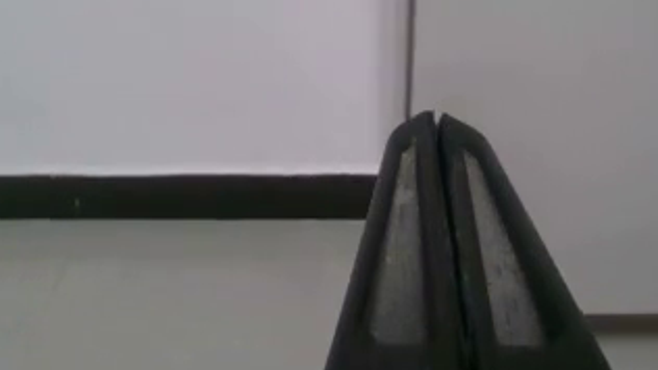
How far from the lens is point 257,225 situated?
2.335 ft

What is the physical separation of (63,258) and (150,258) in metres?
0.087

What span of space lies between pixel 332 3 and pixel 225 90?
13.2 centimetres

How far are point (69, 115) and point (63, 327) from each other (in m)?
0.198

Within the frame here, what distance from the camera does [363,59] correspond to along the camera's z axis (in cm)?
60.5

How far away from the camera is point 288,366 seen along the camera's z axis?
1.977 ft

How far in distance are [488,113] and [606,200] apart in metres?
0.111

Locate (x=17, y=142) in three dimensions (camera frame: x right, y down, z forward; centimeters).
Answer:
(-30.2, -4.2, 67.1)

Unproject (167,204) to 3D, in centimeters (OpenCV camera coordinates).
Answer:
(-16.6, 2.0, 70.2)

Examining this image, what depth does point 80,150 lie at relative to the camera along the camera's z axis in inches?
26.58

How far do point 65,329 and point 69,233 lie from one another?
11.6 centimetres

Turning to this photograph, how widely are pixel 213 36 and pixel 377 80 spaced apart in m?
0.152

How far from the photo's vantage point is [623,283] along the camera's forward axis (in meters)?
0.477

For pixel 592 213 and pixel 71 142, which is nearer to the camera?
pixel 592 213

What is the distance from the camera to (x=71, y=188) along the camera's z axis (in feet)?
2.272

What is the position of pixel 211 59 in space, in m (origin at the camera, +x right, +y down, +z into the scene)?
(-0.106, -0.114, 0.610)

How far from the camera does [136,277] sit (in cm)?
67.1

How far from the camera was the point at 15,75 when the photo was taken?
62.6 cm

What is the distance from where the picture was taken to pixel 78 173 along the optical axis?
690mm

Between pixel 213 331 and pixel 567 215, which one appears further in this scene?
pixel 213 331
